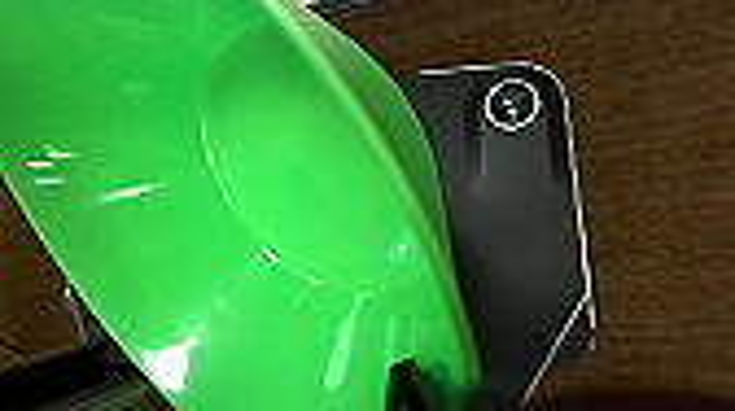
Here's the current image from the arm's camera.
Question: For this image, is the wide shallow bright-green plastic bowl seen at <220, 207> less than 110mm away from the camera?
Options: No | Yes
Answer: No

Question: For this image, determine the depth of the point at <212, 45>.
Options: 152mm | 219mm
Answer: 152mm

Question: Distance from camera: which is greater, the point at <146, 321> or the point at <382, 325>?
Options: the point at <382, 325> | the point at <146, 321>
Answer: the point at <146, 321>

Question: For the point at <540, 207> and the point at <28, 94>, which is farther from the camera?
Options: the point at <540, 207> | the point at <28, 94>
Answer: the point at <540, 207>

